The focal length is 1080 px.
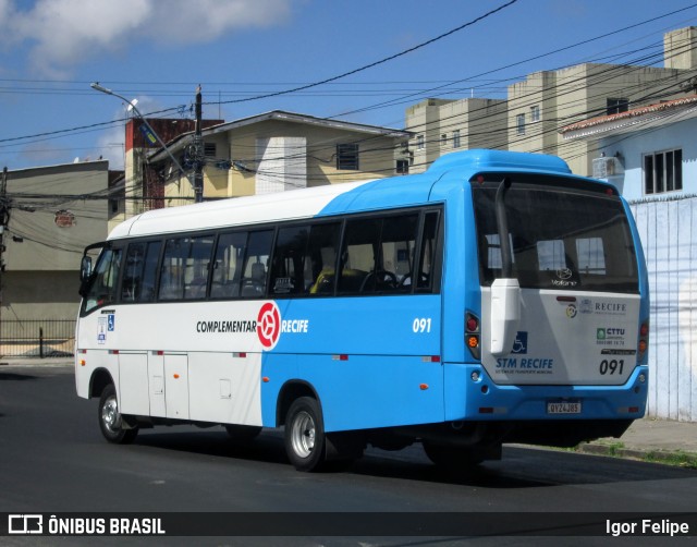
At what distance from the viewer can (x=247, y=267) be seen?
46.0 ft

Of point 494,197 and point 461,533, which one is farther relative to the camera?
point 494,197

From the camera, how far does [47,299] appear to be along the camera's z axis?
5497 centimetres

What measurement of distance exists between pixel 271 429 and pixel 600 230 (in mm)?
9287

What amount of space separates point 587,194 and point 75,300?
154 ft

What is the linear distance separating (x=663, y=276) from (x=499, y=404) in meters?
9.32

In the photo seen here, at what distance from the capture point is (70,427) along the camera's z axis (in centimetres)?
1919

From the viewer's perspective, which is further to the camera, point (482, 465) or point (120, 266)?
point (120, 266)

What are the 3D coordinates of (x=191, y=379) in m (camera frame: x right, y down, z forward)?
(-2.18, 1.47, 14.96)

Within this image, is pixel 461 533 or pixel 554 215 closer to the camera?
pixel 461 533

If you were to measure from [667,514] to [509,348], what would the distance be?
2.12 meters

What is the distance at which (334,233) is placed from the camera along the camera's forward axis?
12.6m

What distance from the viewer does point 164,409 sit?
51.0 ft

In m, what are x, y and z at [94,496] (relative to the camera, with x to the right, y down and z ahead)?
(-2.50, 2.19, 10.63)

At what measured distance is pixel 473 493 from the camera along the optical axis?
10961 millimetres

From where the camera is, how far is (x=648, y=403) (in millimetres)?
19062

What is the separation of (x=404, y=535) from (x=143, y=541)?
2.04 m

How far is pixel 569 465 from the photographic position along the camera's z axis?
13.7m

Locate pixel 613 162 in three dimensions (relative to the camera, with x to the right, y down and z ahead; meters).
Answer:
(7.16, -2.98, 29.20)

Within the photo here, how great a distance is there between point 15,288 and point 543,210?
154 feet

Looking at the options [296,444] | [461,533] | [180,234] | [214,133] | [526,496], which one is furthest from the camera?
[214,133]

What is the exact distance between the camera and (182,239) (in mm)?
15430

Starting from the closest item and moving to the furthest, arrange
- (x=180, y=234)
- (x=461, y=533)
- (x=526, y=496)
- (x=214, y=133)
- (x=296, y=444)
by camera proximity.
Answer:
1. (x=461, y=533)
2. (x=526, y=496)
3. (x=296, y=444)
4. (x=180, y=234)
5. (x=214, y=133)
